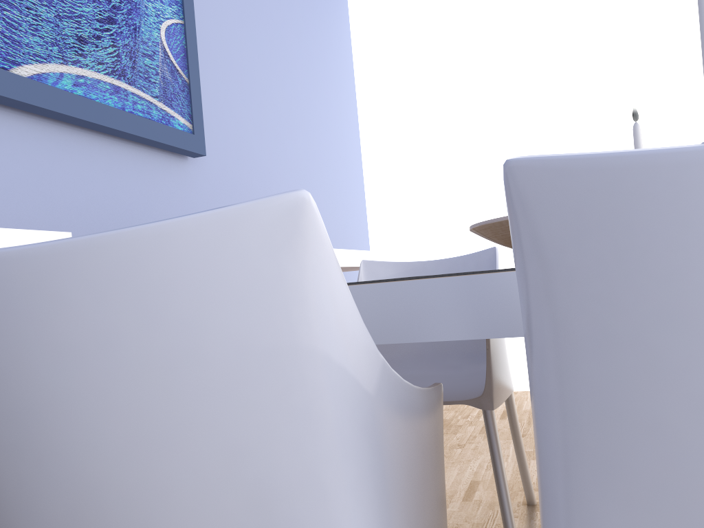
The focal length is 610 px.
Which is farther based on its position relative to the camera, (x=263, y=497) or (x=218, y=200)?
(x=218, y=200)

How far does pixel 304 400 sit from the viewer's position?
0.45 metres

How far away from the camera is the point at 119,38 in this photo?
171 centimetres

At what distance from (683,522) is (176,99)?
1876mm

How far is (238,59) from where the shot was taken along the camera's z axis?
249cm

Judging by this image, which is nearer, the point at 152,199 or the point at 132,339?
the point at 132,339

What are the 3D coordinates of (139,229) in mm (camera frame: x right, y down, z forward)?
(-149, -24, 428)

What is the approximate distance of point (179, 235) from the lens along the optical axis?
16.9 inches

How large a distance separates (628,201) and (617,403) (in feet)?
0.40

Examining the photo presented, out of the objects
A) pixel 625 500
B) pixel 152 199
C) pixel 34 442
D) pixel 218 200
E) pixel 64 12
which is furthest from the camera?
pixel 218 200

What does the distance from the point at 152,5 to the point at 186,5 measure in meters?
0.20

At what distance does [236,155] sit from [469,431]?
1.59 m

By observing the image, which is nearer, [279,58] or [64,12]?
[64,12]

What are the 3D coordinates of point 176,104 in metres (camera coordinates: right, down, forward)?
(-0.56, -0.51, 1.93)

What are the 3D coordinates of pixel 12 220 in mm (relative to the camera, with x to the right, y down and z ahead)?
(-783, -100, 1403)

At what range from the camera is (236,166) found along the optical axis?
2.39 m

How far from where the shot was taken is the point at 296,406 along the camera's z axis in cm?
45

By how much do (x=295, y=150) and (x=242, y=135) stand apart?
514mm

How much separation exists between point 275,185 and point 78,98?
1220 millimetres

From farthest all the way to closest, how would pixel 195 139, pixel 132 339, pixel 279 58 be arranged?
pixel 279 58
pixel 195 139
pixel 132 339

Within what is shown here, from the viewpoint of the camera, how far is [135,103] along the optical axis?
175 cm

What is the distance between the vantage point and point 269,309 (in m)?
0.44

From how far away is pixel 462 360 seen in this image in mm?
1832
